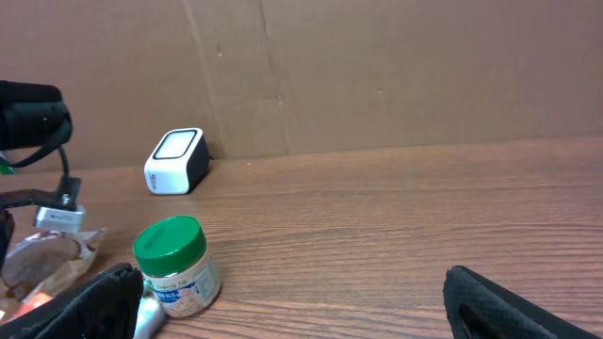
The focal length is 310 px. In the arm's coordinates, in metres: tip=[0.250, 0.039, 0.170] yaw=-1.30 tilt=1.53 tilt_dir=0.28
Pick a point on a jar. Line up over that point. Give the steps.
Jar: at (171, 249)
Where the gripper would land: below the picture
Error right in the picture ~ -0.137 m
Error up in the picture ~ 0.149 m
Picture right, in the arm's axes = (cos(yaw), sin(yaw)) = (cos(-1.30), sin(-1.30)) = (0.267, -0.964)
Picture up, in the arm's axes = (-sin(yaw), cos(yaw)) = (0.964, 0.267)
Move = error right * picture right + error up * picture up = -0.137 * (0.267, -0.964) + 0.149 * (0.964, 0.267) = (0.107, 0.172) m
Target = tip + move = (0.250, 0.039) + (0.107, 0.172) = (0.357, 0.211) m
Distance to move = sqrt(0.107**2 + 0.172**2) = 0.203 m
Lined up to begin with (within 0.02 m)? 0.203 >= 0.02, so no
